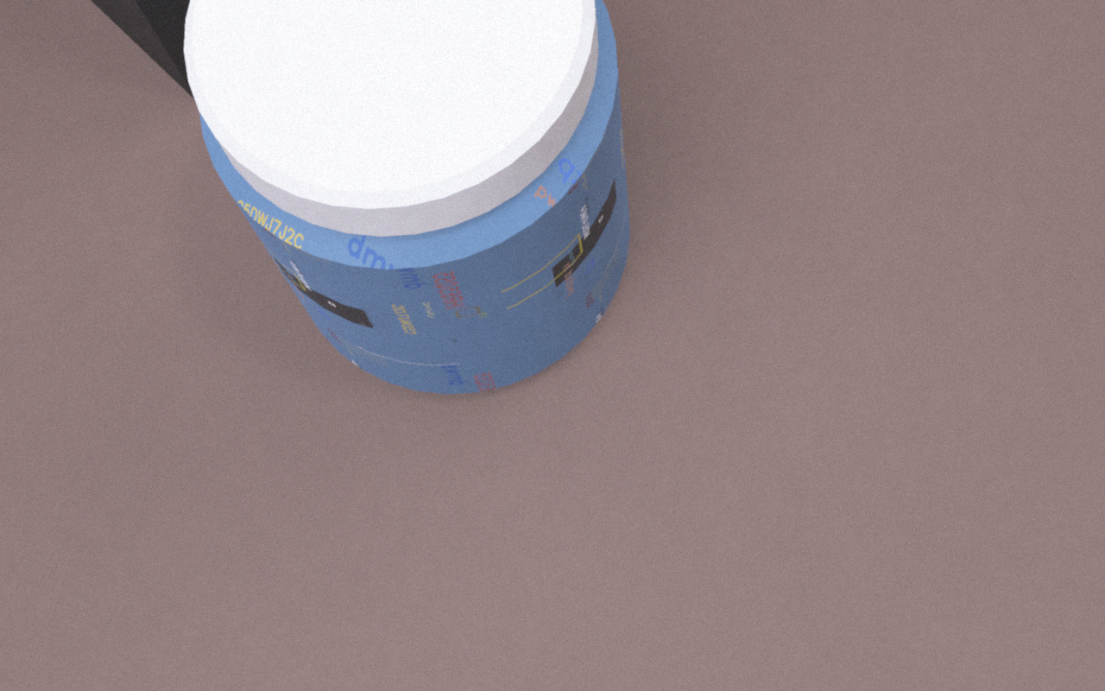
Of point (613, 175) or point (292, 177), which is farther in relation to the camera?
point (613, 175)

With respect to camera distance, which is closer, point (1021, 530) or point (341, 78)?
point (341, 78)

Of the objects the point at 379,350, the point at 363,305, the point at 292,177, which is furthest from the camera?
the point at 379,350

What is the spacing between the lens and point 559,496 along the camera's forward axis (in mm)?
319

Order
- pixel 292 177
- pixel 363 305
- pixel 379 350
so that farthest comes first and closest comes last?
pixel 379 350
pixel 363 305
pixel 292 177

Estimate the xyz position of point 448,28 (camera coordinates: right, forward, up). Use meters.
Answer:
(-0.017, 0.249, 0.053)

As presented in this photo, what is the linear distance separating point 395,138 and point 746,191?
0.391 ft

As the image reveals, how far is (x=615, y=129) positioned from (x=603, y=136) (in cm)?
1.2

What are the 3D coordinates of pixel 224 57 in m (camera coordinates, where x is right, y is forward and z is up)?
(-0.055, 0.250, 0.048)

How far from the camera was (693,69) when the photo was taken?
0.351 m

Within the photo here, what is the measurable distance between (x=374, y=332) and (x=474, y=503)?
0.163 feet

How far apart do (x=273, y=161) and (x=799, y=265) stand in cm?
13.5

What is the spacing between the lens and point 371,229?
0.249 meters

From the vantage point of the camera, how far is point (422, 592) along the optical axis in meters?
0.314

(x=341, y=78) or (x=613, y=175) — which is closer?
(x=341, y=78)

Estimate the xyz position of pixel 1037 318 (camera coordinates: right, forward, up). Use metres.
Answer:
(0.105, 0.324, 0.006)

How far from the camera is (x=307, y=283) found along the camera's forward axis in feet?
0.918

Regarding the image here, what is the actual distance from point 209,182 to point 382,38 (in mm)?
115

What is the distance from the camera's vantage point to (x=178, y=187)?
0.352 metres

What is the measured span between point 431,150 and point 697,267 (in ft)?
0.352

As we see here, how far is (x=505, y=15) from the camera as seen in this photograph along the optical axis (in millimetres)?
249

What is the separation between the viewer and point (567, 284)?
11.50 inches

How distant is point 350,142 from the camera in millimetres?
243
